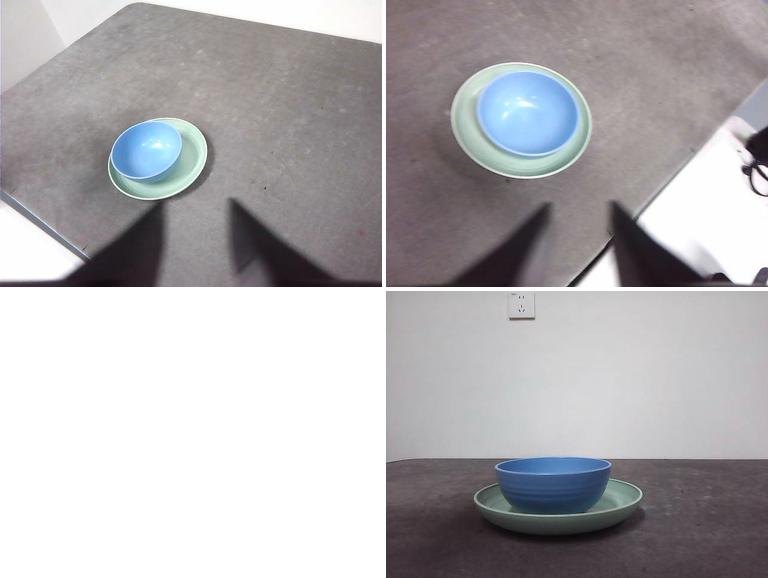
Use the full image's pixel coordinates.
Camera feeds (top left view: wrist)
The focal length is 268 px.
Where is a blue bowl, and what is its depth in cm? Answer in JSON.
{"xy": [147, 150], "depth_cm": 55.7}
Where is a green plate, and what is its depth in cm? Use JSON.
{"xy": [191, 158], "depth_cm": 54.0}
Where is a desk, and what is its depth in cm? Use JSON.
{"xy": [268, 108], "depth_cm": 60.8}
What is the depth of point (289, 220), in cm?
44.7
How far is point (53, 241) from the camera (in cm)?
47.5
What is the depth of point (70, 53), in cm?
85.5
